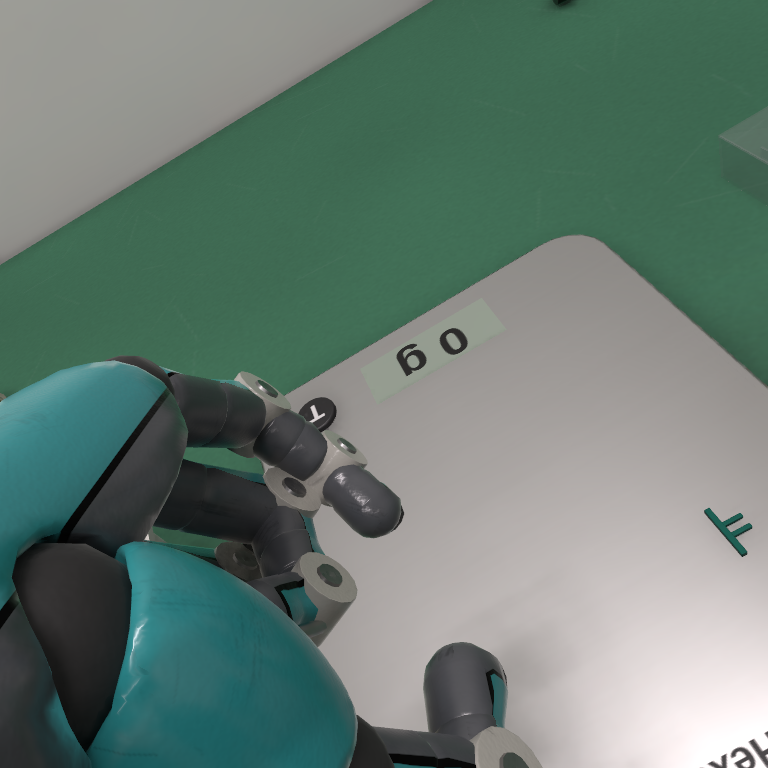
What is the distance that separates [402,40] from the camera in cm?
53.6

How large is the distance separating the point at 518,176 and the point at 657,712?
0.896 ft

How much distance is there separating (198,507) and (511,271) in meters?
0.229

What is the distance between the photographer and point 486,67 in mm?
460

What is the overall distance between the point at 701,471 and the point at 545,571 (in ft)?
0.185

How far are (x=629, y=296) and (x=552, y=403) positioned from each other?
5.5cm

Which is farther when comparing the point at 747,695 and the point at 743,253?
the point at 743,253

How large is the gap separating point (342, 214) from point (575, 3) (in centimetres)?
21.6

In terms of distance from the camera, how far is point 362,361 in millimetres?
308

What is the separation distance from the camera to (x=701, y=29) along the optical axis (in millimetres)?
390

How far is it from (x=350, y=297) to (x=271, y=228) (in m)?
0.105

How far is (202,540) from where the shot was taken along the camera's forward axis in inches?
12.02

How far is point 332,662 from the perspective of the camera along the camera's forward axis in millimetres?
226

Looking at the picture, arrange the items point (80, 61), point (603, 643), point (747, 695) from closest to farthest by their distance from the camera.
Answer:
point (747, 695) → point (603, 643) → point (80, 61)

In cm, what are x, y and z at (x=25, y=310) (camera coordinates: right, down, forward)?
(-25.7, -5.3, 51.0)

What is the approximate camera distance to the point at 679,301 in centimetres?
28.2

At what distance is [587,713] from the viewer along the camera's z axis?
18.8cm

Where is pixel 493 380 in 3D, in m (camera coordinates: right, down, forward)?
(0.042, -0.001, 0.272)

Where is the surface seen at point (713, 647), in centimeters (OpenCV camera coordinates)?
(8.6, 6.9, 18.6)

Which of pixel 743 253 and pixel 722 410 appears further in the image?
pixel 743 253

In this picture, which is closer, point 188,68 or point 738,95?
point 738,95

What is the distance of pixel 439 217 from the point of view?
380 mm

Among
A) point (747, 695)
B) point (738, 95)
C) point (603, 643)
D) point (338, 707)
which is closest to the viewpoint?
point (338, 707)
